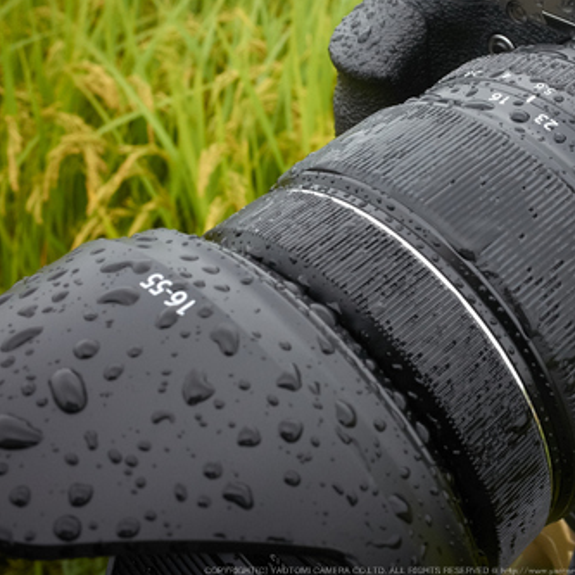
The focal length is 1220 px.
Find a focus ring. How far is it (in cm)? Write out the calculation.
Position in the image: (411, 344)
Edge pixels: (280, 189), (546, 513)
Size in the image = sqrt((546 - 280)**2 + (513 - 189)**2) = 419 px
Actual size ~ 7.2 cm
Depth = focal length * actual size / size in the image = 1220 * 7.2 / 419 = 21.0 cm
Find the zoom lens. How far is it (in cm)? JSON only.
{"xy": [518, 265], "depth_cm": 21.8}
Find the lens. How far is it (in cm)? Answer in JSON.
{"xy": [353, 337], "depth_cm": 20.6}
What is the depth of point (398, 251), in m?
0.213
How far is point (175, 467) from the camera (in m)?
0.176
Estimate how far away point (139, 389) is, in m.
0.180
